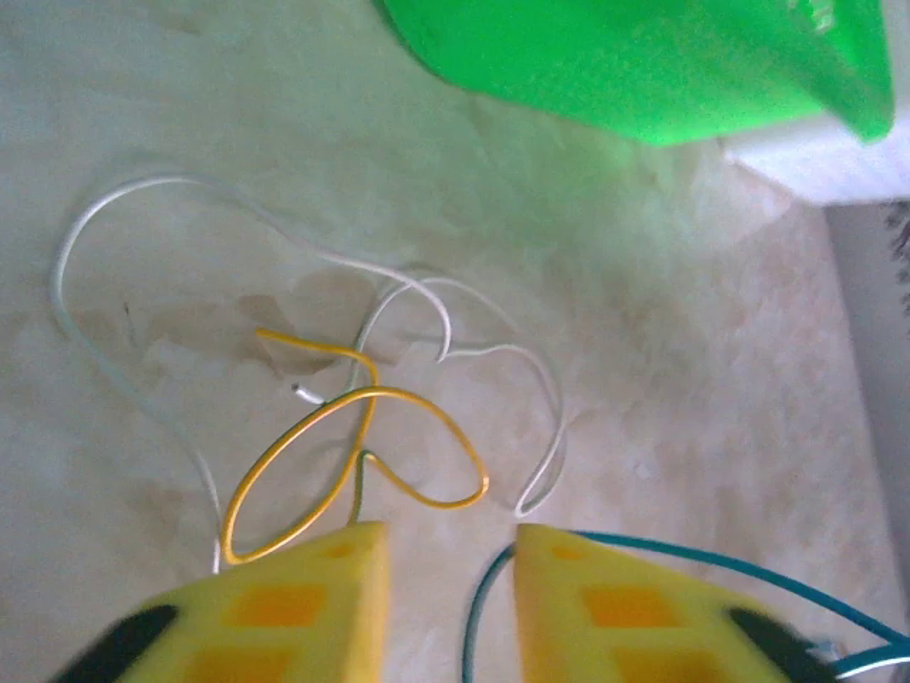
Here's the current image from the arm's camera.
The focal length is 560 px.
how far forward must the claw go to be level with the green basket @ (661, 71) approx. 12.4 cm
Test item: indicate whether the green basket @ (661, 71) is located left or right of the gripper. right
